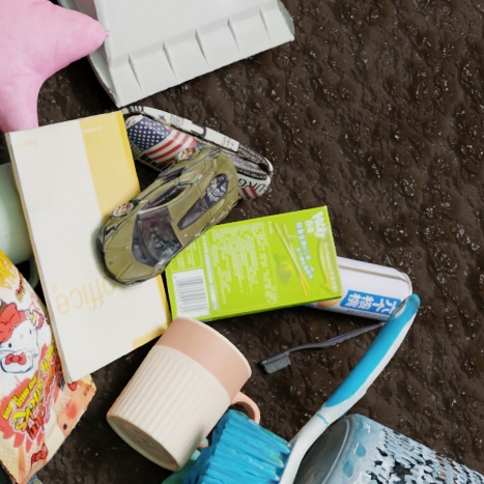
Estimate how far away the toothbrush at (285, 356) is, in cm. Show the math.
Edge pixels: (264, 371), (381, 321)
Real size across the line of sight ~ 12.4 cm
Size in pixels = sqrt((381 - 264)**2 + (371 - 321)**2) = 127 px
Focal length ~ 950 px
Depth = focal length * real size / size in pixels = 950 * 12.4 / 127 = 92.8 cm
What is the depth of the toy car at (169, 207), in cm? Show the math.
Edge pixels: (105, 270), (232, 163)
Real size across the line of sight ~ 14.6 cm
Size in pixels = sqrt((232 - 105)**2 + (270 - 163)**2) = 166 px
Depth = focal length * real size / size in pixels = 950 * 14.6 / 166 = 83.6 cm
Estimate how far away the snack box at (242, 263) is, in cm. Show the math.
Edge pixels: (165, 280), (336, 251)
Real size across the line of sight ~ 15.8 cm
Size in pixels = sqrt((336 - 165)**2 + (280 - 251)**2) = 173 px
Depth = focal length * real size / size in pixels = 950 * 15.8 / 173 = 86.8 cm
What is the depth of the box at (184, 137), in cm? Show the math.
Edge pixels: (125, 128), (272, 177)
Real size across the line of sight ~ 14.6 cm
Size in pixels = sqrt((272 - 125)**2 + (177 - 128)**2) = 155 px
Depth = focal length * real size / size in pixels = 950 * 14.6 / 155 = 89.5 cm
